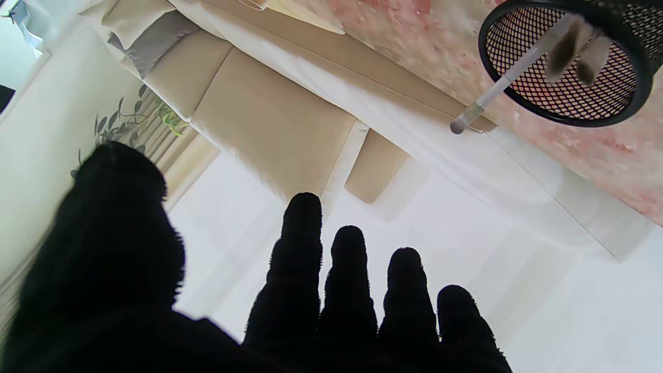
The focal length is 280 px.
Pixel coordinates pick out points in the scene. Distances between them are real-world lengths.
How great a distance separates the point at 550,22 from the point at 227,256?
0.553 meters

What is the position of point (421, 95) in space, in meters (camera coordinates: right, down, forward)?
(0.157, -0.174, 0.516)

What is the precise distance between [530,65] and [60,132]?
111.1cm

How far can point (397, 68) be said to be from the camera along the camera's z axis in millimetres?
544

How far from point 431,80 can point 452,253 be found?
0.298m

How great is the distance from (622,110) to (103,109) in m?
1.020

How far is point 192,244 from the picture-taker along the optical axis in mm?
575

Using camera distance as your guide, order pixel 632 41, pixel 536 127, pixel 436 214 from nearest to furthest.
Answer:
pixel 632 41 < pixel 536 127 < pixel 436 214

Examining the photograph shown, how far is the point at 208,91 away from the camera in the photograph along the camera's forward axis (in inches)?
26.15

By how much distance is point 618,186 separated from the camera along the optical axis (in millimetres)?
367

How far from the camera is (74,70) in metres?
0.855

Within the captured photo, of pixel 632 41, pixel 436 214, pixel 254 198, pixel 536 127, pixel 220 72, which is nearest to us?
pixel 632 41

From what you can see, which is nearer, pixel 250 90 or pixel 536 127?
pixel 536 127

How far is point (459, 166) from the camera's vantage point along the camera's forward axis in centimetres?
47.5

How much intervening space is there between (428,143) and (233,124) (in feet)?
1.346

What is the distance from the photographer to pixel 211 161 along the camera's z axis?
0.621 meters

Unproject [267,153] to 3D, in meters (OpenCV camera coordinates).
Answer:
(-0.139, -0.077, 0.578)

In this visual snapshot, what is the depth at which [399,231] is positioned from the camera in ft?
1.583

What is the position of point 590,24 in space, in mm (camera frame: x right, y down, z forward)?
(107, -70, 116)

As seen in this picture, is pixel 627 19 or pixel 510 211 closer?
pixel 627 19

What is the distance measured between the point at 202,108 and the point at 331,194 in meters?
0.385

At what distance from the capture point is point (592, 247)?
0.394 metres

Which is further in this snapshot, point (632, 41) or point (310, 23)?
point (310, 23)
